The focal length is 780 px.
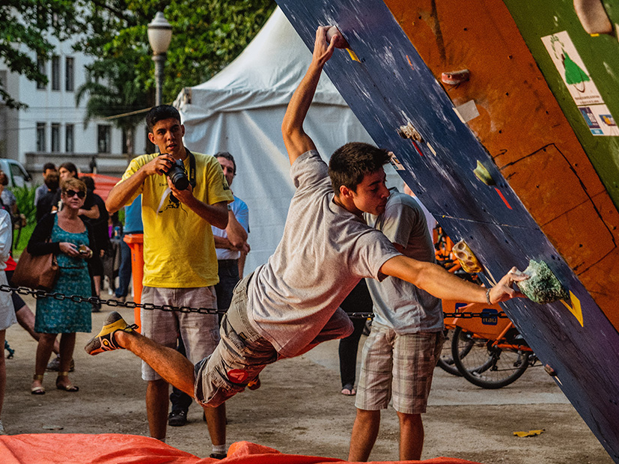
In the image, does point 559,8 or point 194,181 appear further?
point 194,181

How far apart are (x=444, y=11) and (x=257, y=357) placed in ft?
6.59

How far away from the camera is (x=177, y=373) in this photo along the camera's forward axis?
4071 millimetres

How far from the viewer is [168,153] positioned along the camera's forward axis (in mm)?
4522

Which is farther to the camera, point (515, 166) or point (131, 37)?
point (131, 37)

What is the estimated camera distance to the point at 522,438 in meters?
5.47

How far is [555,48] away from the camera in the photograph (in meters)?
2.00

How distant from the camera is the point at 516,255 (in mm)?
2920

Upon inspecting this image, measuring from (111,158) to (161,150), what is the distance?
5773 cm

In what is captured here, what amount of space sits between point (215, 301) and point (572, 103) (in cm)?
304

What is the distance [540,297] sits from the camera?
243 centimetres

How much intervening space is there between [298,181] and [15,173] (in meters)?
34.1

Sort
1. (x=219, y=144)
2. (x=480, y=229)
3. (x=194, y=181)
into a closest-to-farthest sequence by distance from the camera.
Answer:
(x=480, y=229) → (x=194, y=181) → (x=219, y=144)

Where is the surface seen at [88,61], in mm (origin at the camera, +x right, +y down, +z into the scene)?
(-17149, -13226, 60719)

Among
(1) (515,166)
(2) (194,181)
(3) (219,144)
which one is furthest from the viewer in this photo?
(3) (219,144)

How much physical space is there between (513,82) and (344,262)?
119 centimetres

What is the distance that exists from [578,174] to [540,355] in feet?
6.27

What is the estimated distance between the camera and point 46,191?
12.2 meters

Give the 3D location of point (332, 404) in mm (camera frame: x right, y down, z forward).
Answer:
(192, 1424, 6436)

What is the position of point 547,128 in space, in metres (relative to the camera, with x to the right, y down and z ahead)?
(0.68, -0.30, 2.23)

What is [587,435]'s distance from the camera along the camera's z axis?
5509mm

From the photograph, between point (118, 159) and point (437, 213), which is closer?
point (437, 213)

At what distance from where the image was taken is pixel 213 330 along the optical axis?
4.70 metres
